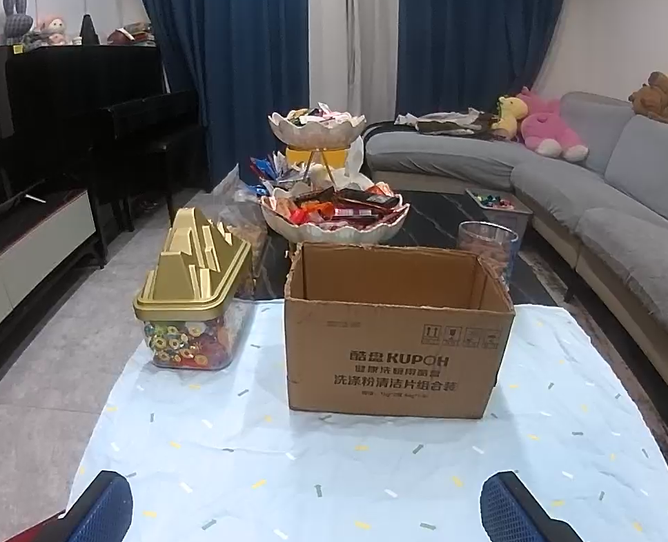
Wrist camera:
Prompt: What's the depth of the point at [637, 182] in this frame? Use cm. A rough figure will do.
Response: Its depth is about 171 cm.

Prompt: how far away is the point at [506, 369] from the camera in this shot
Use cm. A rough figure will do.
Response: Looks like 55 cm.

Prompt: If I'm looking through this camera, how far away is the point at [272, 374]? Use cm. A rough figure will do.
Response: I'd say 53 cm.

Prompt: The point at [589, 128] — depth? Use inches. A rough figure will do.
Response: About 85 in.

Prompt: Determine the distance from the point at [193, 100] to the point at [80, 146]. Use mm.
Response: Somewhere around 1197 mm.

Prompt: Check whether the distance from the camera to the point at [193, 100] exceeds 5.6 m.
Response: no

